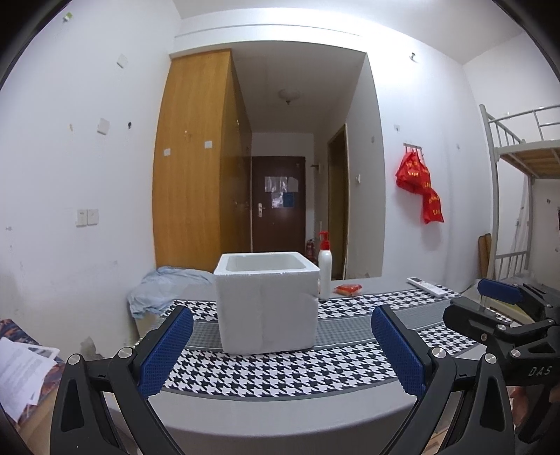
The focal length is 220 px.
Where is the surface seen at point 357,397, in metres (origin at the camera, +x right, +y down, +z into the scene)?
(0.111, 0.224, 0.240)

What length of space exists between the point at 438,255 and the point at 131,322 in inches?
99.75

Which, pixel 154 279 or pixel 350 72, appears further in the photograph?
pixel 350 72

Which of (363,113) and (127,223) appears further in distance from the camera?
(363,113)

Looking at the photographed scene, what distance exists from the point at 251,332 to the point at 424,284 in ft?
2.01

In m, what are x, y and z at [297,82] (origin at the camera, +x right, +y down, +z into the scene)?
(0.186, -1.930, 2.045)

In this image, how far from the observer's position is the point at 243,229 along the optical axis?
298.2 cm

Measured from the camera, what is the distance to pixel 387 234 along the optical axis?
5.039ft

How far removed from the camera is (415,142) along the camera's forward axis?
1.43 m

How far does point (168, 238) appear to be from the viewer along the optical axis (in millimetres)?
1562

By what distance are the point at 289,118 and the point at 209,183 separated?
2.43 m

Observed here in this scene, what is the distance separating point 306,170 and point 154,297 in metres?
3.58

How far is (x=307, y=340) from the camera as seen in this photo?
37.4 cm

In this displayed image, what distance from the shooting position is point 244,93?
229.4 cm

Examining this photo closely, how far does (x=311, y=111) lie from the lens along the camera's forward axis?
2.89 metres

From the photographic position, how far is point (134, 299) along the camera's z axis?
3.642 ft

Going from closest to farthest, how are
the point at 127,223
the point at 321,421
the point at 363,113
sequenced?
1. the point at 321,421
2. the point at 127,223
3. the point at 363,113

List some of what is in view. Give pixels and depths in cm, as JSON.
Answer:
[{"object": "white foam box", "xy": [266, 301], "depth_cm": 34.7}, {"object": "crumpled light blue cloth", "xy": [164, 288], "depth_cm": 126.8}, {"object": "small red-orange soft packet", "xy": [347, 289], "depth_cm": 63.8}]
